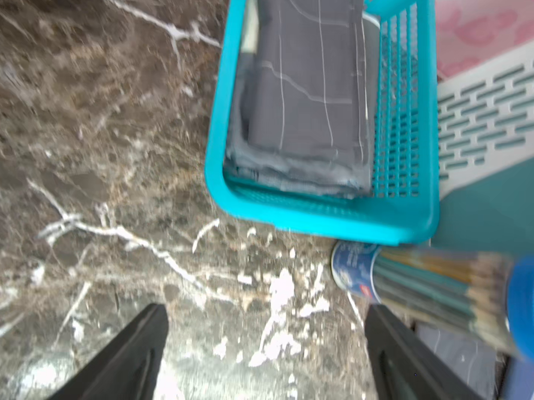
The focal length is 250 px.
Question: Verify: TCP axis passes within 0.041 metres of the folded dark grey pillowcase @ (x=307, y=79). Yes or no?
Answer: no

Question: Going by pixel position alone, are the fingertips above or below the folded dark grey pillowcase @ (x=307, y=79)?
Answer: below

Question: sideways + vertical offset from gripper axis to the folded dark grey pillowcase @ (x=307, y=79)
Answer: right 0.043 metres, then up 0.052 metres

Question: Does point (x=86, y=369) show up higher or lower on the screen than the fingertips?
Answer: lower

